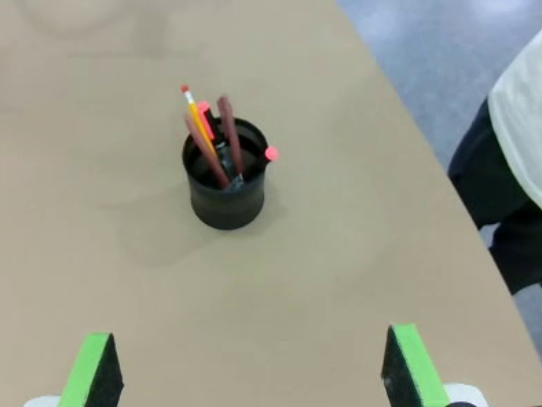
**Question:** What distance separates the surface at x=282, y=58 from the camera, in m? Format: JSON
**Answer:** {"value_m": 0.643}

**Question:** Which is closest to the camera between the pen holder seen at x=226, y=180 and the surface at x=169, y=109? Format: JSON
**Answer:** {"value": "pen holder seen at x=226, y=180"}

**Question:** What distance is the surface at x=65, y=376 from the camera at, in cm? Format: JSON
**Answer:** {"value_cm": 46.4}

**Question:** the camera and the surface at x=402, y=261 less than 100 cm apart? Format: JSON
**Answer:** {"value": true}

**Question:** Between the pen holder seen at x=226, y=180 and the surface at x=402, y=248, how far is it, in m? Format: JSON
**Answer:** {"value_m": 0.210}

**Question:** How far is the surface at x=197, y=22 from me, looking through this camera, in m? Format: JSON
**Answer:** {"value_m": 0.663}

